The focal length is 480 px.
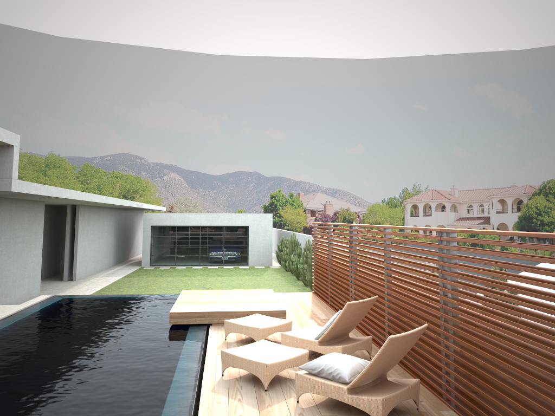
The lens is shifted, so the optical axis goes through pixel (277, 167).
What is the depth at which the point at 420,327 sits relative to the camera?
4.52 metres

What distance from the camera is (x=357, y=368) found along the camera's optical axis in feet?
15.4

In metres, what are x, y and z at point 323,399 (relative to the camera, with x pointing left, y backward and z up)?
(-0.47, -4.88, -2.36)

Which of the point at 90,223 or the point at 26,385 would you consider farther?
the point at 90,223

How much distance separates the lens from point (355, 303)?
232 inches

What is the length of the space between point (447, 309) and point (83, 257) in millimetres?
17876

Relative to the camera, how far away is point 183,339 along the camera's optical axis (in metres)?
7.27

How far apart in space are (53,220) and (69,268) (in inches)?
99.8

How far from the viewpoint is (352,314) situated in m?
6.04

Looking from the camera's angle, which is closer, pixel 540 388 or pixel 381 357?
pixel 540 388

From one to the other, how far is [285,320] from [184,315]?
1.91 m

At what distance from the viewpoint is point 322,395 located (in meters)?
4.58

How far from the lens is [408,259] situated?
943 cm

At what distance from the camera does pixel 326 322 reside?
8.55 m

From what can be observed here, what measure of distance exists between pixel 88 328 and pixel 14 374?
7.71 ft

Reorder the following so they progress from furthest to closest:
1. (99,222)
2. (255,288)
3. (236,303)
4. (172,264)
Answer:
(172,264) → (99,222) → (255,288) → (236,303)

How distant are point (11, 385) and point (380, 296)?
4775mm

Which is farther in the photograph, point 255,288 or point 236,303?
point 255,288

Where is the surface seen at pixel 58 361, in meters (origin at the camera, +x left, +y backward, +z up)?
(2.82, -6.18, -2.50)

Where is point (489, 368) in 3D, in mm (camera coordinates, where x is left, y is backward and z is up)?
(-1765, -3985, -1671)

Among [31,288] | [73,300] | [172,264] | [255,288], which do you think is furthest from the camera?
[172,264]

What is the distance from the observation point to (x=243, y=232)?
1011 inches

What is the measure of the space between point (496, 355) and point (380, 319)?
3.11m
